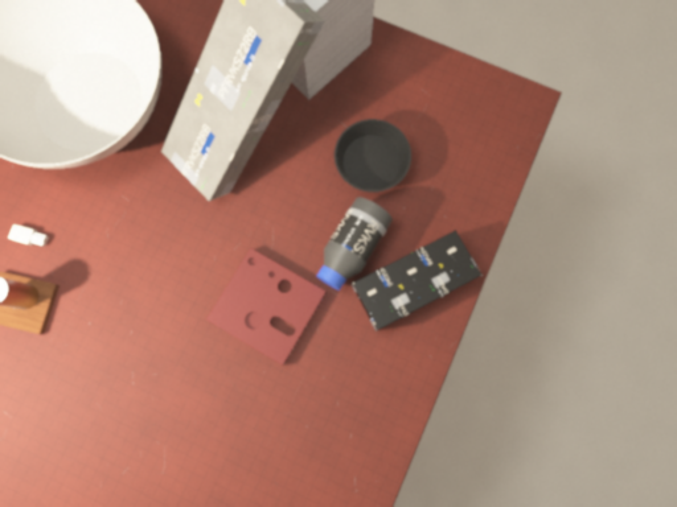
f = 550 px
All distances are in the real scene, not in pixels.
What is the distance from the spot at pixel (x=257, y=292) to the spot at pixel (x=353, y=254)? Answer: 4.7 in
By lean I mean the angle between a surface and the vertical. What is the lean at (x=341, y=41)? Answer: 0 degrees
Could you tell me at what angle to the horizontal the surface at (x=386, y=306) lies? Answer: 0 degrees
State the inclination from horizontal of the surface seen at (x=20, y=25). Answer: 61 degrees
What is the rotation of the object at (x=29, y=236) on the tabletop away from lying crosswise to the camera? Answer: 16 degrees
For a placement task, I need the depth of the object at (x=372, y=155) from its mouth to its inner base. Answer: 0.9 in
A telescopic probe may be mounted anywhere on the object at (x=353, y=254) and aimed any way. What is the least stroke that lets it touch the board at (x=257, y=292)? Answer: 0.3 in
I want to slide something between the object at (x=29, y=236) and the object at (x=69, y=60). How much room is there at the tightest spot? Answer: 3.1 in
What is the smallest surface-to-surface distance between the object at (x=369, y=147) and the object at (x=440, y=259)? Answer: 3.0 in
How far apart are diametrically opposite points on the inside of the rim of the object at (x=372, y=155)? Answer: 3.3 in
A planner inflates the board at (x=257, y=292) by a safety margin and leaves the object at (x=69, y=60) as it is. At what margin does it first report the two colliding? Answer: 6.9 in
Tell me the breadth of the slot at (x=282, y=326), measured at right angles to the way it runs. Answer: 0.5 in
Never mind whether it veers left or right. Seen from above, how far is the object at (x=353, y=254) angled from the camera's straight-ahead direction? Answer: 33 degrees
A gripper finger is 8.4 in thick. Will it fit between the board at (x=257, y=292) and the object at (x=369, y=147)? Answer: no
